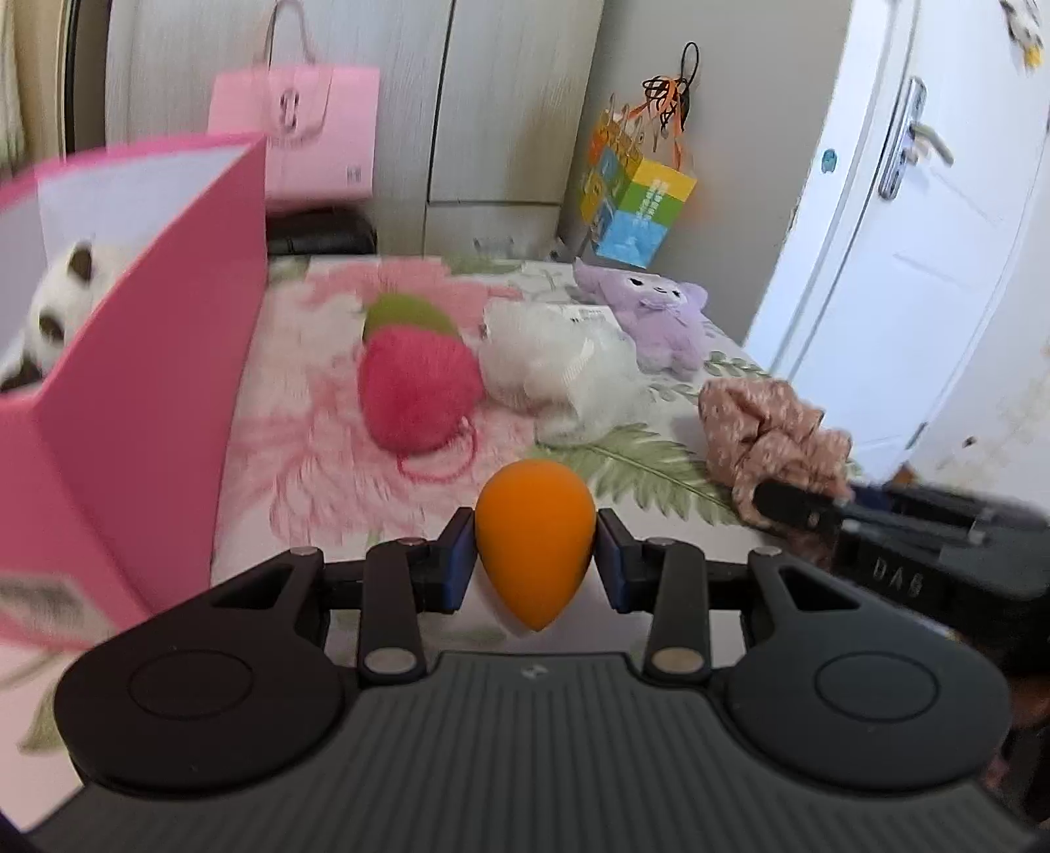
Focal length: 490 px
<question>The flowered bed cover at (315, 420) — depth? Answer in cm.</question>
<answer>21.6cm</answer>
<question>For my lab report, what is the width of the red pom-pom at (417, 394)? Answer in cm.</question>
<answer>5.4cm</answer>
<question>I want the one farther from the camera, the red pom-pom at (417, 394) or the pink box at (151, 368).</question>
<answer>the red pom-pom</answer>
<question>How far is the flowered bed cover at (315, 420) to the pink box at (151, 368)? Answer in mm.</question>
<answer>112mm</answer>
